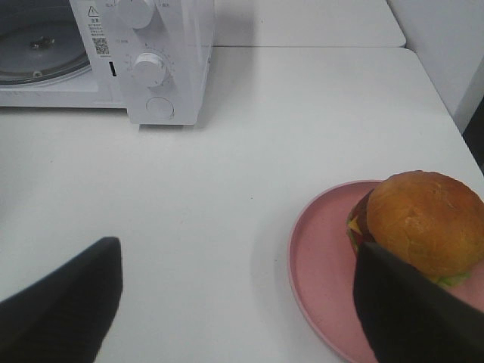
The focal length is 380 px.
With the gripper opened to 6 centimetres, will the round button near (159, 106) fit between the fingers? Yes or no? yes
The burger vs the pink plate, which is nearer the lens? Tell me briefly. That would be the burger.
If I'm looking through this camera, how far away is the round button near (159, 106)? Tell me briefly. About 50.3 centimetres from the camera.
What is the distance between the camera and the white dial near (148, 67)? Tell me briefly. Depth: 44.3 centimetres.
